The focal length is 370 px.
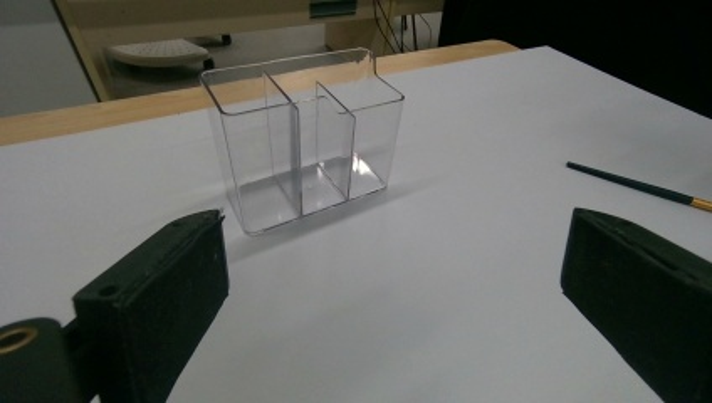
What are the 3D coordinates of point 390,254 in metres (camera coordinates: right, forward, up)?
(0.024, 0.264, -0.038)

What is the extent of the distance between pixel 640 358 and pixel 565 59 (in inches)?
25.14

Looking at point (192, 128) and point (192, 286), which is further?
point (192, 128)

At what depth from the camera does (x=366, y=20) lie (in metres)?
1.675

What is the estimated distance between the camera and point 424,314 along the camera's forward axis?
0.756 feet

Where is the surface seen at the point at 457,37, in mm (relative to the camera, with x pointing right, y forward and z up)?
(411, 1479, 668)

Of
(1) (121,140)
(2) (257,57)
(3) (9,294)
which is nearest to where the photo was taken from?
(3) (9,294)

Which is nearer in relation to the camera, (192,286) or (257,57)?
(192,286)

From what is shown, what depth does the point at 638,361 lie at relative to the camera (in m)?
0.075

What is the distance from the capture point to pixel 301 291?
23.6 cm

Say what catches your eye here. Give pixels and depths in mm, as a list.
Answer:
- pencil [642,187]: 341 mm
- organiser [304,138]: 234 mm

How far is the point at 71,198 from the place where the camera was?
0.281 m

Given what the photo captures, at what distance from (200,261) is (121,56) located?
192.4cm

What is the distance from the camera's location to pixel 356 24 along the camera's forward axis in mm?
1749

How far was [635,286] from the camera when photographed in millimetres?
73

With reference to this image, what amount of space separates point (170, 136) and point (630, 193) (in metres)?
0.439

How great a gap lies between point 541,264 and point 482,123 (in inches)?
7.80

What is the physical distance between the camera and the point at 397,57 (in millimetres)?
582
